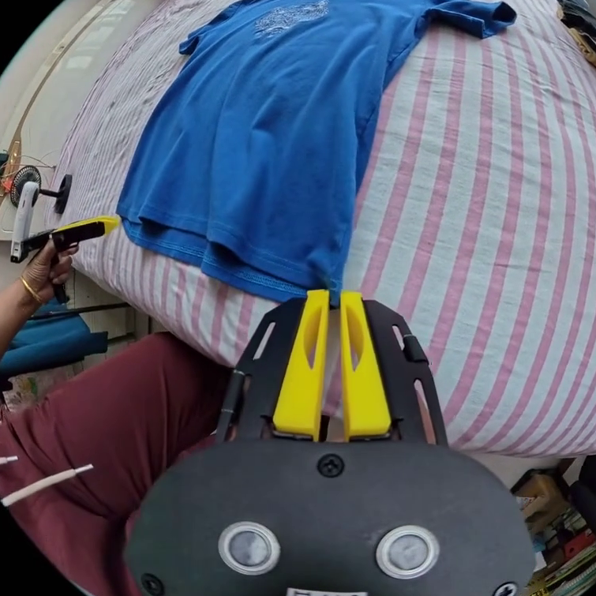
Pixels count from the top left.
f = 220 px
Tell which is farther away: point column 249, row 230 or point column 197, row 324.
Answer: Point column 197, row 324
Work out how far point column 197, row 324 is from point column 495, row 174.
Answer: 409 millimeters
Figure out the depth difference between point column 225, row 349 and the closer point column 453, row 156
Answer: 108 millimeters
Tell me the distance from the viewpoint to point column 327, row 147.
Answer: 208 millimeters
